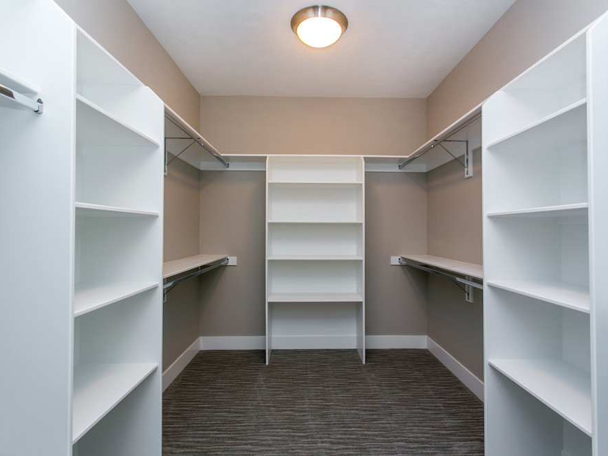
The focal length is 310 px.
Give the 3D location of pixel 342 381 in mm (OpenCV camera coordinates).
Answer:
(298, 1175, 2359)

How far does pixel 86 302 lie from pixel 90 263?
0.47 meters

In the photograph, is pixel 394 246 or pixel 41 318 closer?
pixel 41 318

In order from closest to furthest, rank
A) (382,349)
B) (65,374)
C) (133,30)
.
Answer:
(65,374) < (133,30) < (382,349)

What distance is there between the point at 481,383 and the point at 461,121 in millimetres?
1725

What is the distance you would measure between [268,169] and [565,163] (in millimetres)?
1999

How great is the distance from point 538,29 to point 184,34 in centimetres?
209

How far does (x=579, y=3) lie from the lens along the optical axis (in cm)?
132

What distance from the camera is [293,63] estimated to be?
2.42 m

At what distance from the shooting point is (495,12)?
1.82 metres

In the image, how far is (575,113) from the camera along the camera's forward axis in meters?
1.01

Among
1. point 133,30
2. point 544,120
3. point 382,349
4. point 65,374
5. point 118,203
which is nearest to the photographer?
point 65,374

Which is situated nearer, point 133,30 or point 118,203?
point 118,203

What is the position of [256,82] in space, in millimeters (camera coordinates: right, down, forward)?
(-414, -1284, 2739)

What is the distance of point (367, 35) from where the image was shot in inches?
80.6

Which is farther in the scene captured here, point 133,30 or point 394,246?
point 394,246

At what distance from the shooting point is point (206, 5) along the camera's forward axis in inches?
71.2

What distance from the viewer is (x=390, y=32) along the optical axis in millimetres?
2013

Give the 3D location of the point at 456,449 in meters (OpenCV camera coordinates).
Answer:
(0.81, 1.18, 1.62)

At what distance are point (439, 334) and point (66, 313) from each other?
2.74 m

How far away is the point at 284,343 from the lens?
2997 millimetres

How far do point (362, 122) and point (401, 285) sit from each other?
5.39 feet

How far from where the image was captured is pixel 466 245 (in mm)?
2268
